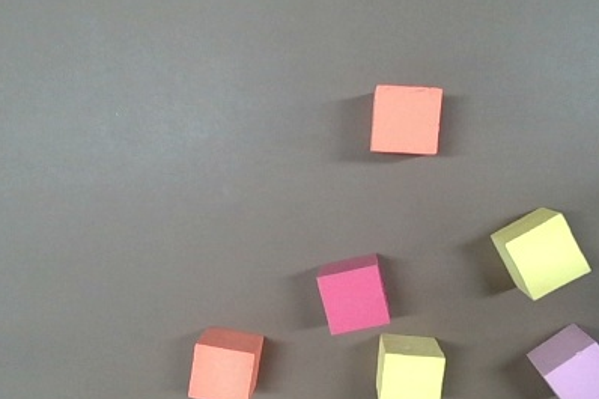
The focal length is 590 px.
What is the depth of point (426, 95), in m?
0.53
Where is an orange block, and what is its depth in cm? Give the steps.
Position in the image: (225, 371)
Edge pixels: (193, 360), (257, 372)
Apparent size = sqrt((257 - 193)^2 + (372 - 360)^2) = 65 px
Physical size ≈ 6.6 cm
Distance = focal length * physical size / apparent size = 590 * 6.6 / 65 = 59.9 cm
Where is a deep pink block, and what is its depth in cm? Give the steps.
Position in the image: (352, 283)
Edge pixels: (345, 261), (360, 329)
Apparent size = sqrt((360 - 345)^2 + (329 - 261)^2) = 70 px
Physical size ≈ 6.8 cm
Distance = focal length * physical size / apparent size = 590 * 6.8 / 70 = 57.3 cm
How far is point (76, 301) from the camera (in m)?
0.65
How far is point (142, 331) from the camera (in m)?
0.65
